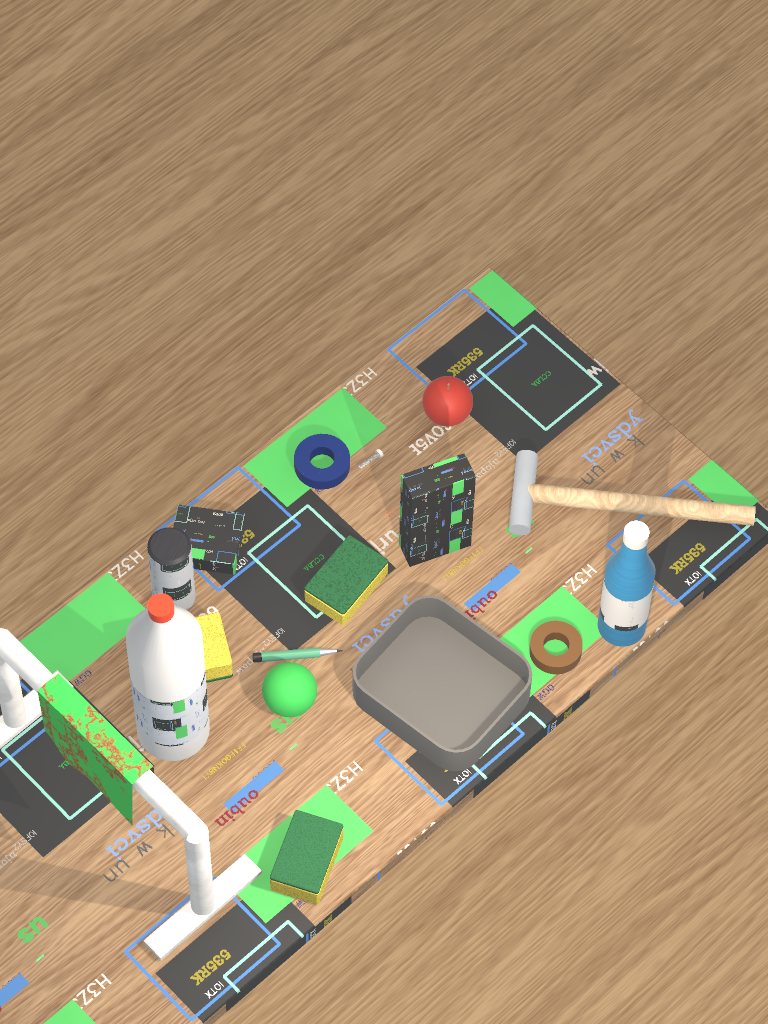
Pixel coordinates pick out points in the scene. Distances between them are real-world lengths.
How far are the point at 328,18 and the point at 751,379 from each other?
0.99m

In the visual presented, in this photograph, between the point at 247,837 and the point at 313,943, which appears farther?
the point at 313,943

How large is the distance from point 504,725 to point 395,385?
514mm

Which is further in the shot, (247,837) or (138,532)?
(138,532)

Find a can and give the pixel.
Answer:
(172,566)

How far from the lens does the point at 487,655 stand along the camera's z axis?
391.1cm

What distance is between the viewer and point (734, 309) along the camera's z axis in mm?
5144

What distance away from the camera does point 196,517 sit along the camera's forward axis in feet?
13.05

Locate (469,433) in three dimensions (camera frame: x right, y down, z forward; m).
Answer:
(0.109, -0.100, 4.076)

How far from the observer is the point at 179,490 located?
4961 mm

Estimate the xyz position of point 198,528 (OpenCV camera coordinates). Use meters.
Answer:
(-0.231, 0.021, 3.969)

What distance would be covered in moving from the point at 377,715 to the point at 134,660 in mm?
356

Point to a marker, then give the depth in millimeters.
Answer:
(292, 654), 3899 millimeters

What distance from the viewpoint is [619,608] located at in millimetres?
3843

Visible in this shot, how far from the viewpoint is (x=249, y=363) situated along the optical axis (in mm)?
5082

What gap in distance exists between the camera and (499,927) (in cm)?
459.7

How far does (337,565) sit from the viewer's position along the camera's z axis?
3937 mm

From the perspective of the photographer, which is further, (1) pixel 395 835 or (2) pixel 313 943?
(2) pixel 313 943

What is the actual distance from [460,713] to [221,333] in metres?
1.39
